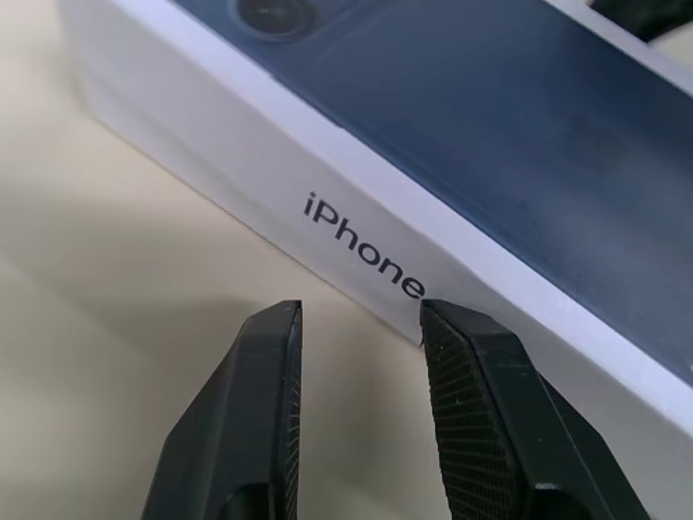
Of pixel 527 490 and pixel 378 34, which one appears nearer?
pixel 527 490

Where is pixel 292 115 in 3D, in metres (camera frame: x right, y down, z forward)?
(-0.010, -0.026, 0.099)

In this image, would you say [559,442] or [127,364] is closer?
[559,442]

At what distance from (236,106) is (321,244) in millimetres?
33

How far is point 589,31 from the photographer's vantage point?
137 millimetres

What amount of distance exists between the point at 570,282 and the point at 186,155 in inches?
3.40

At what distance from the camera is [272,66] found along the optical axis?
0.336 ft

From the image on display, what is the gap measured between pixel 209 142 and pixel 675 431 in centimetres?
10.1

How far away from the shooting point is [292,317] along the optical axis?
0.302 ft

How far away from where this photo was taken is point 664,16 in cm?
15.0

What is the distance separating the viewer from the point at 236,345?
3.11 inches

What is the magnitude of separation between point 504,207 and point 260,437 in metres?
0.059

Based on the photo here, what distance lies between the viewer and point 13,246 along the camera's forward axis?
120 millimetres

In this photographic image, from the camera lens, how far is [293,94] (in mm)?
101

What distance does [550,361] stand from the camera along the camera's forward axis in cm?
9.2

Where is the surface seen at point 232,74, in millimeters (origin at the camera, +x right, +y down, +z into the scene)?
(-21, -34, 100)

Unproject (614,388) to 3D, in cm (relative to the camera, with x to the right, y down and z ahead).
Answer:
(4.2, 2.0, 8.8)

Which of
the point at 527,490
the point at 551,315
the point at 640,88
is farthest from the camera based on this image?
the point at 640,88

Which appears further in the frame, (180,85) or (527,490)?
(180,85)

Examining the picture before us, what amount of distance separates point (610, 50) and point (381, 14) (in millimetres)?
61

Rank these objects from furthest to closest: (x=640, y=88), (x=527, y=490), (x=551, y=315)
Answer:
(x=640, y=88)
(x=551, y=315)
(x=527, y=490)

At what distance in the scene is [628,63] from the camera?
0.135 m
